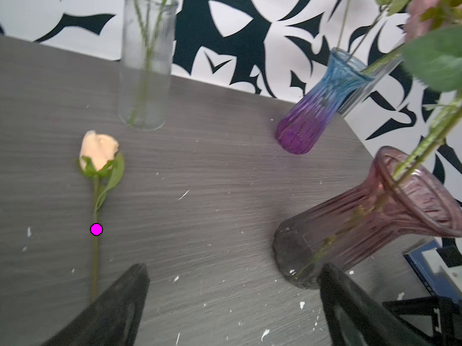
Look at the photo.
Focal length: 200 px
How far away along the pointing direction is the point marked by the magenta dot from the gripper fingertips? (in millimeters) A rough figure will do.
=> Roughly 133 millimetres ahead of the tips.
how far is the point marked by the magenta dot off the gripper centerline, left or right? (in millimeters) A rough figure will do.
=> Approximately 170 millimetres left.
